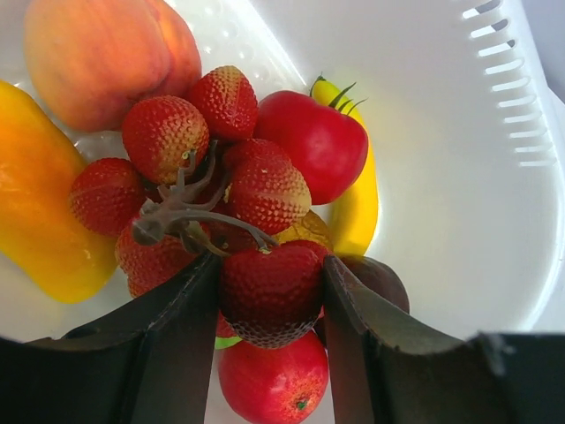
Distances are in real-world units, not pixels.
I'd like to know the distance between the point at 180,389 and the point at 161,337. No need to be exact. About 23mm.
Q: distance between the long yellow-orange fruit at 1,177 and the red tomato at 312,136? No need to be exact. About 157mm.
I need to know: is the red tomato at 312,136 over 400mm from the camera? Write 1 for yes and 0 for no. 0
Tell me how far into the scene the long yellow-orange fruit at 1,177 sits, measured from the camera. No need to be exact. About 170mm.
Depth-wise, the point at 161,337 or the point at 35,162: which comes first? The point at 161,337.
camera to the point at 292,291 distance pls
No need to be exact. About 124mm.
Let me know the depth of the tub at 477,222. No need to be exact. About 284mm.
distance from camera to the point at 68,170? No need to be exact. About 190mm.
